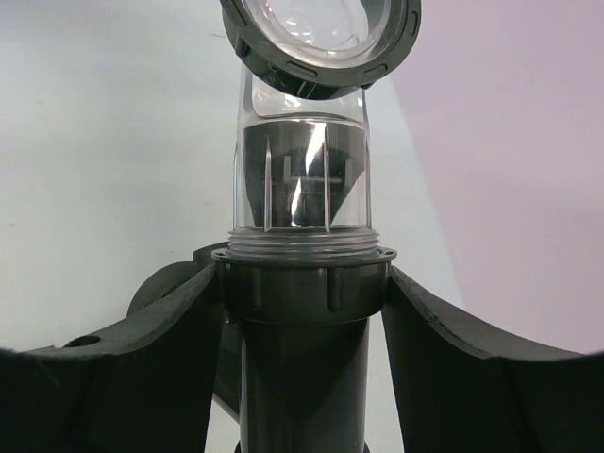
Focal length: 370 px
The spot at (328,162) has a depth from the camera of 131mm.
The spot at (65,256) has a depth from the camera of 331mm.
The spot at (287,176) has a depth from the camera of 128mm.
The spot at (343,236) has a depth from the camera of 129mm.
